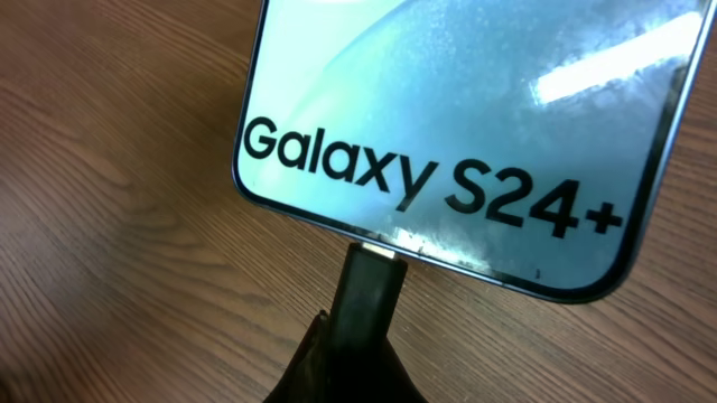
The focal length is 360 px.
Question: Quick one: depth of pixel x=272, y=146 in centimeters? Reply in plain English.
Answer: In camera coordinates, pixel x=272, y=146 has a depth of 7.1 centimetres.

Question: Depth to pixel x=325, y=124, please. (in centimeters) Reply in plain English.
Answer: Judging by eye, pixel x=325, y=124 is 6.8 centimetres from the camera.

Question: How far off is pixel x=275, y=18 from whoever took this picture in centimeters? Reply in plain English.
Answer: Relative to the camera, pixel x=275, y=18 sits at a depth of 6.9 centimetres.

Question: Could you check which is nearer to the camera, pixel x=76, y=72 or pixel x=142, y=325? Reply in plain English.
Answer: Of pixel x=76, y=72 and pixel x=142, y=325, the one in front from the camera's view is pixel x=142, y=325.

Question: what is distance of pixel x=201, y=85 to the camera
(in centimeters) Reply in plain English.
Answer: The depth of pixel x=201, y=85 is 35.8 centimetres.

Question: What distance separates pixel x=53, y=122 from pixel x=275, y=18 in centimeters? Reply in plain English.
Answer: The Euclidean distance from pixel x=53, y=122 to pixel x=275, y=18 measures 44.0 centimetres.

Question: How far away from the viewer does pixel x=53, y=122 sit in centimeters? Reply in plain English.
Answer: The estimated depth of pixel x=53, y=122 from the camera is 38.2 centimetres.

